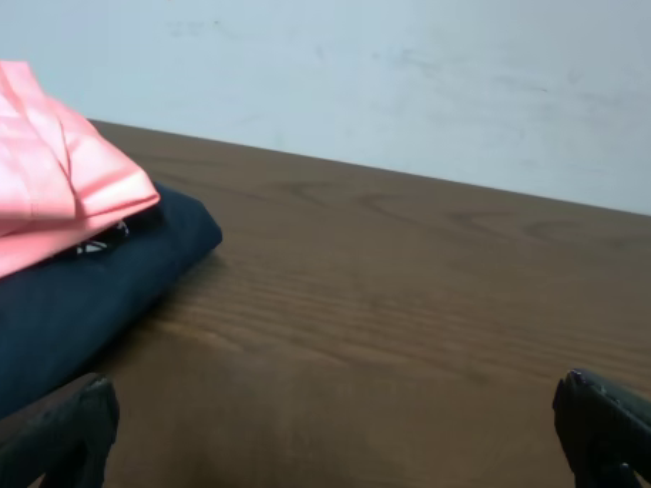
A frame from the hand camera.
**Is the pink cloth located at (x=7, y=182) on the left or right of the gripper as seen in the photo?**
left

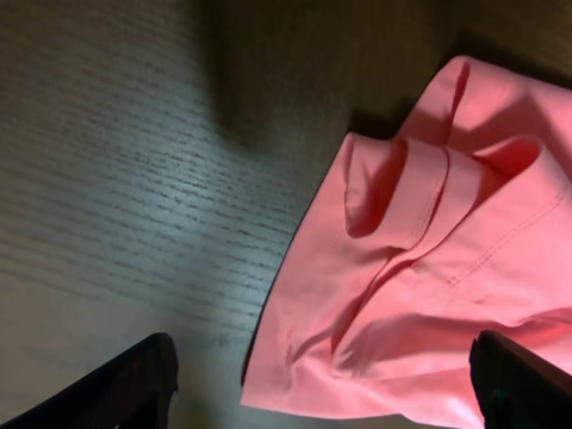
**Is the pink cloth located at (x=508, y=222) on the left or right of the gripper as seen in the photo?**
right

